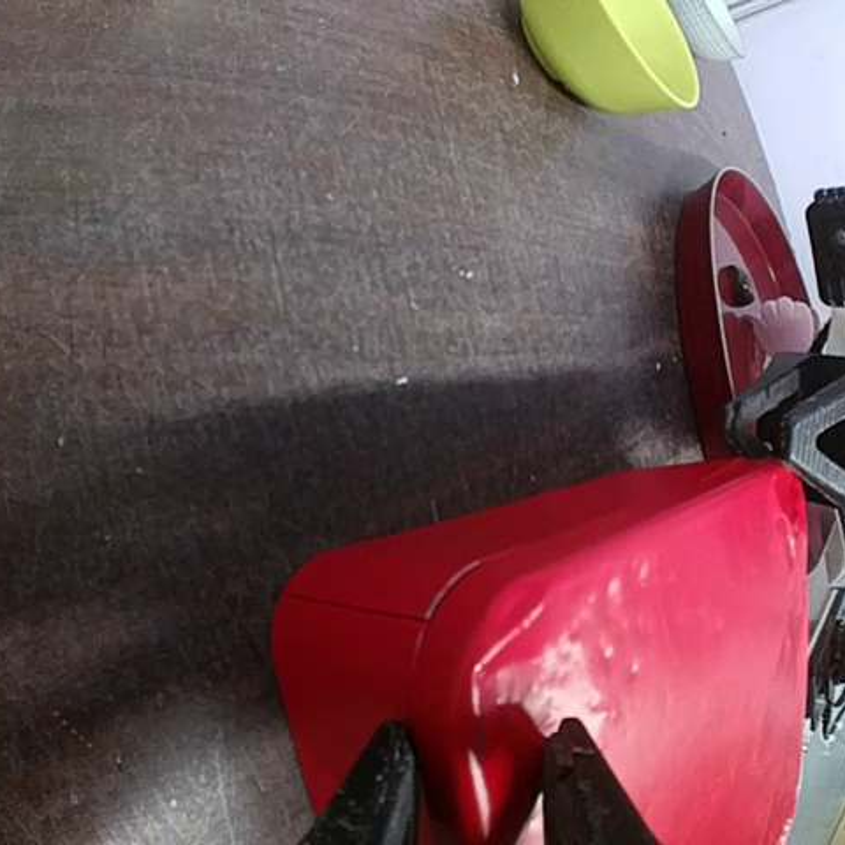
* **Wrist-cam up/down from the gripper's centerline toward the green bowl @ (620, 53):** up
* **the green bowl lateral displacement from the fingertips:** right: 0.058 m
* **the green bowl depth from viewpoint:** 0.204 m
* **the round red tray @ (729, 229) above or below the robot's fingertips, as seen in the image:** above
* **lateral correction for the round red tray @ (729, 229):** right
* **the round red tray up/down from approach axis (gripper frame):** up: 0.067 m
